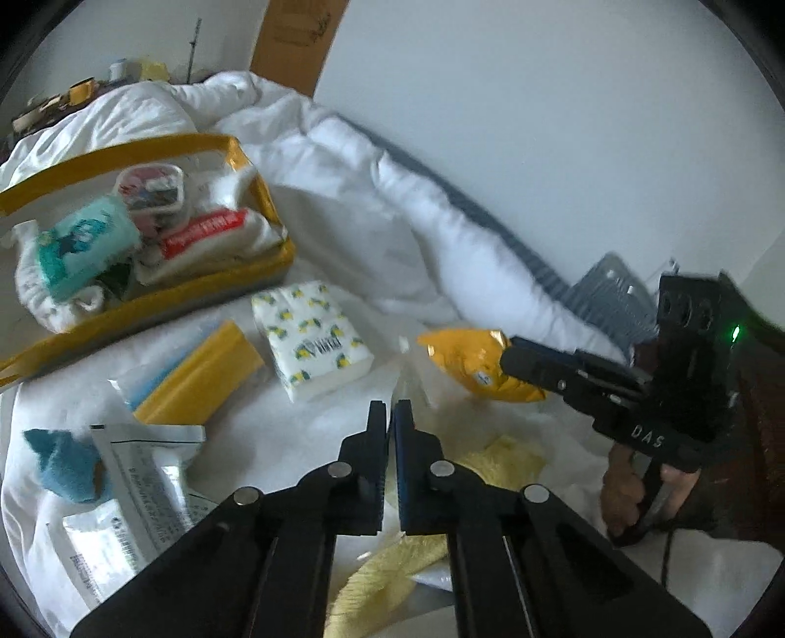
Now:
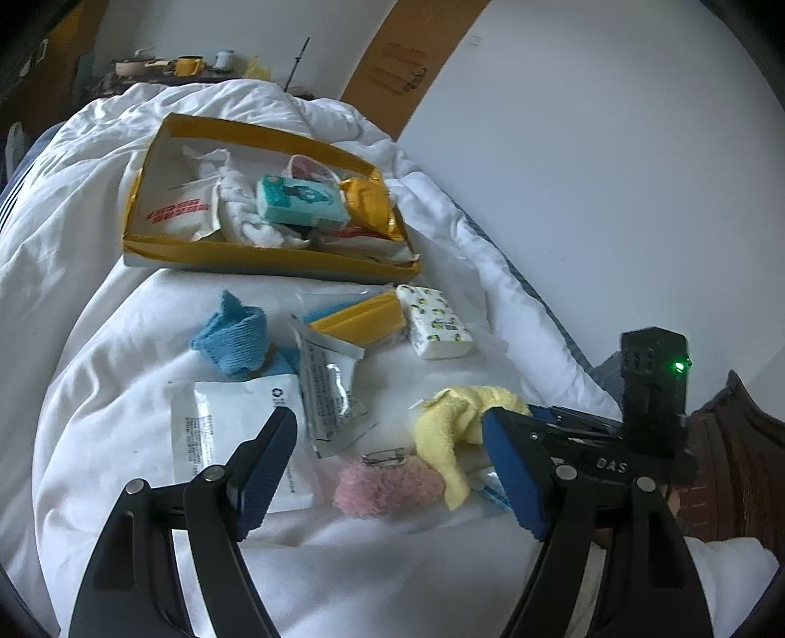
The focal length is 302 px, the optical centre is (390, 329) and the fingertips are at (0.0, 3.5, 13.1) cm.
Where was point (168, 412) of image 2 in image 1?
[58, 554]
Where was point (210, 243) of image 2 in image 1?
[22, 354]
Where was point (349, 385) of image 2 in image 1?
[188, 488]
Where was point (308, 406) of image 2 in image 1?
[143, 535]
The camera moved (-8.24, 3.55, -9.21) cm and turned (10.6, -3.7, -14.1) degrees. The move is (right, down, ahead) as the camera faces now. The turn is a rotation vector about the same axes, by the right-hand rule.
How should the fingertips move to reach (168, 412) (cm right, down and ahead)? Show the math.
Match in image 1: (58, 554)
Lens distortion: too large to triangulate
Depth by eye ≈ 13.4 cm
Right of the camera ≈ -12.8 cm
Down from the camera ≈ 4.8 cm
From the fingertips = (right, down, depth) − fingertips = (-12.8, 4.8, 13.4) − (0.0, 3.5, 13.1) = (-12.8, 1.3, 0.3) cm
Between the fingers? no
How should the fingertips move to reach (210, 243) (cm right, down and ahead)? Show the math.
Match in image 1: (22, 354)
Lens distortion: too large to triangulate
Depth by eye ≈ 17.8 cm
Right of the camera ≈ -12.6 cm
Down from the camera ≈ -6.0 cm
From the fingertips = (right, down, depth) − fingertips = (-12.6, -6.0, 17.8) − (0.0, 3.5, 13.1) = (-12.6, -9.5, 4.7) cm
Between the fingers? no
